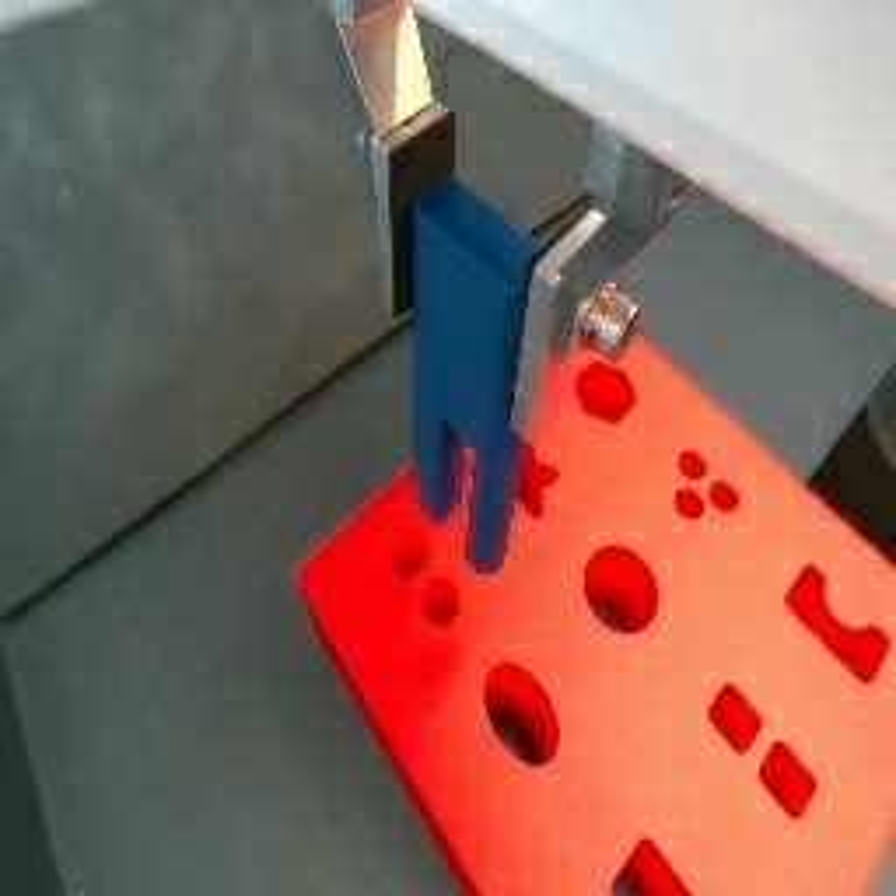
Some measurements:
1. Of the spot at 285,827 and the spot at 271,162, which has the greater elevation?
spot at 271,162
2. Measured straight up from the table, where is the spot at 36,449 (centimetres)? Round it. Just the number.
5
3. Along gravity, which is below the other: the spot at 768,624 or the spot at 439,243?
spot at 768,624
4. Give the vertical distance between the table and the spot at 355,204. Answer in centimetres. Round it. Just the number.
6
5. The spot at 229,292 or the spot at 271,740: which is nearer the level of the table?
spot at 271,740
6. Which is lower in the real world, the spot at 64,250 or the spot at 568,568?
spot at 568,568
